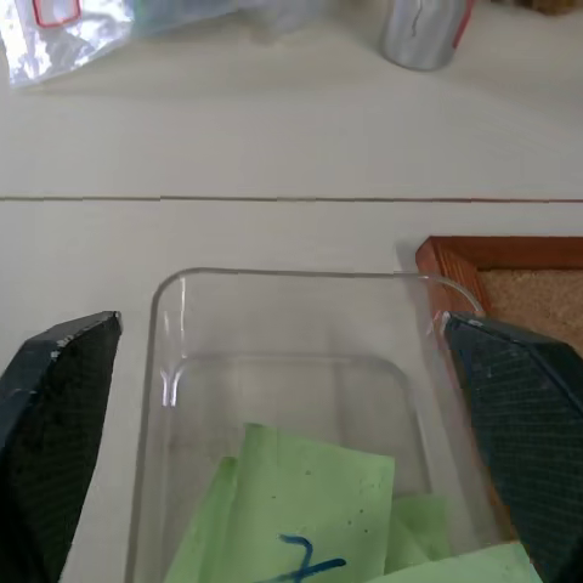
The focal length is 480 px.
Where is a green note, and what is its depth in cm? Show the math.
Location: (320, 492)
Opposite edges: (233, 502), (387, 539)
Size in the image = √((387 - 233)² + (539 - 502)²) = 158 px
Actual size ≈ 4.8 cm
Depth = focal length · actual size / size in the image = 480 · 4.8 / 158 = 14.6 cm
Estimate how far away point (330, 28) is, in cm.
33.8
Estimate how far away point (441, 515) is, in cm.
14.7
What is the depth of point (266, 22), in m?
0.294
